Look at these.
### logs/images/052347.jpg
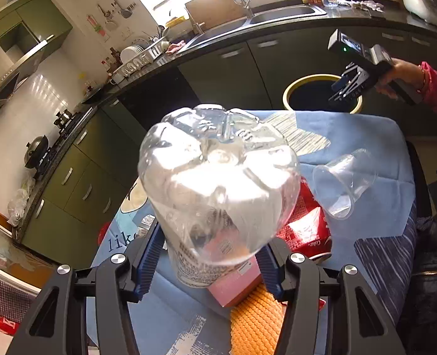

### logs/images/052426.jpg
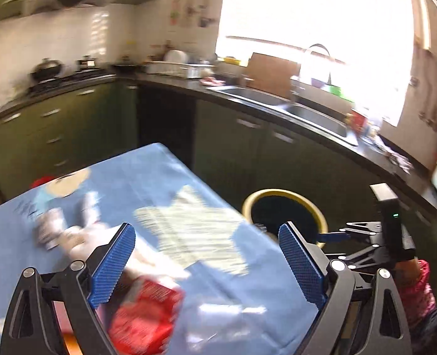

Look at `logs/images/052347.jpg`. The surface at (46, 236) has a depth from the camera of 0.905 meters.
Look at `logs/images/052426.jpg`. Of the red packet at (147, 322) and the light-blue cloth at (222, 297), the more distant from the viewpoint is the light-blue cloth.
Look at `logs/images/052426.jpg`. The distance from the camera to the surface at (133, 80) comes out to 1.185 meters.
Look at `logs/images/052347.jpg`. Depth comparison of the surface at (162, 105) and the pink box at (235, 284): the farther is the surface at (162, 105).
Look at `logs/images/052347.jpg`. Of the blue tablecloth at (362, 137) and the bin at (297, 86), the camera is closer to the blue tablecloth.
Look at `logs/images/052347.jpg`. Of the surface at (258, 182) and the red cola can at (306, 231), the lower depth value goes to the surface at (258, 182).
